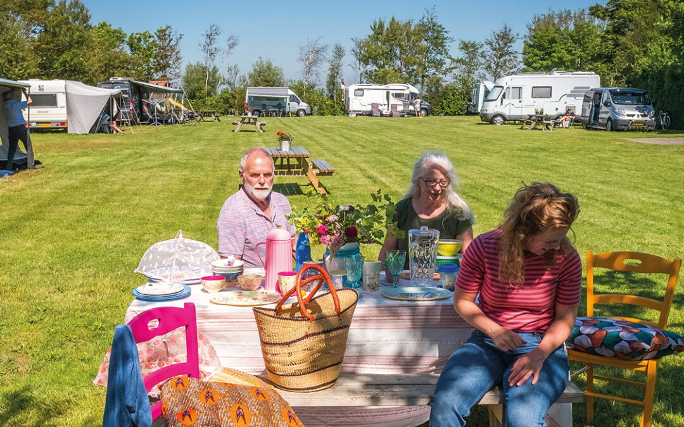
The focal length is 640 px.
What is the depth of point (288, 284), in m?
2.711
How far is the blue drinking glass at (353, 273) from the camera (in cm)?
288.1
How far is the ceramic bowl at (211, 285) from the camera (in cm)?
284.2
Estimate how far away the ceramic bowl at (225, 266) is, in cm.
297.9
